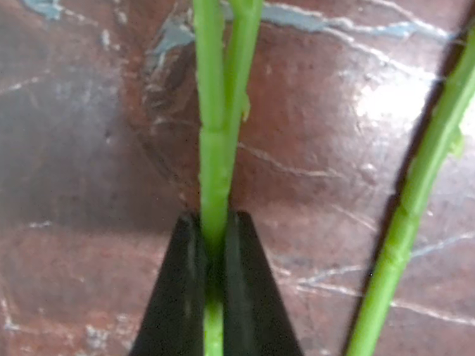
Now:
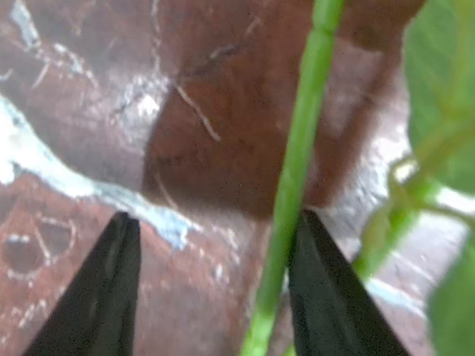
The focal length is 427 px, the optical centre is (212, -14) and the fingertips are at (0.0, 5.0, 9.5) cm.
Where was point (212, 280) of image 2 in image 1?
[101, 52]
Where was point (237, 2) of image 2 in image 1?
out of view
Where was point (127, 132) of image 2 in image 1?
out of view
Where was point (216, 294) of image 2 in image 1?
[110, 70]
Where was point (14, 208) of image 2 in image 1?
out of view
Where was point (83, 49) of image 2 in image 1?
out of view
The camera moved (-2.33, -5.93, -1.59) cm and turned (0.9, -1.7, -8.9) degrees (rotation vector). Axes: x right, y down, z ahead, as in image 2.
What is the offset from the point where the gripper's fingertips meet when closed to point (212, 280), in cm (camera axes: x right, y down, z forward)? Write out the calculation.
Same point in image 1: (101, 52)
Lens distortion: small
Without the rotation = (101, 52) rotated by (-0.9, 1.7, 8.9) degrees = (105, 41)
Parallax in y = 41 - 280 = -239 px
Pixels from centre = 41 - (-14) = 55 px
Depth = (focal length * move down - pixels from centre * move ahead) / parallax = (427 * (-5.93) - 55 * (-1.59)) / (-239) = (-2532.11 - (-87.45)) / (-239) = -2444.66 / (-239) = 10.2 cm
Right of the camera: about 0.0 cm
Down from the camera: about 6.6 cm
From the fingertips = (right, down, depth) - fingertips = (0.0, 6.6, 10.2) - (0.0, 5.0, 9.5) = (0.0, 1.6, 0.7) cm
Would closing now pinch that exact spot? maybe
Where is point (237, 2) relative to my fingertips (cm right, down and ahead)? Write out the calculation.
Same point in image 1: out of view, so can't triangulate
Depth by eye: about 9.2 cm
Right of the camera = (x - centre x) * depth / focal length = (237 - 212) * 9.2 / 427 = 0.5 cm
Down from the camera = (y - centre y) * depth / focal length = (2 - (-14)) * 9.2 / 427 = 0.3 cm
From the fingertips = (right, down, depth) - fingertips = (0.5, 0.3, 9.2) - (0.0, 5.0, 9.5) = (0.5, -4.7, -0.3) cm
Would closing now pinch that exact spot? no
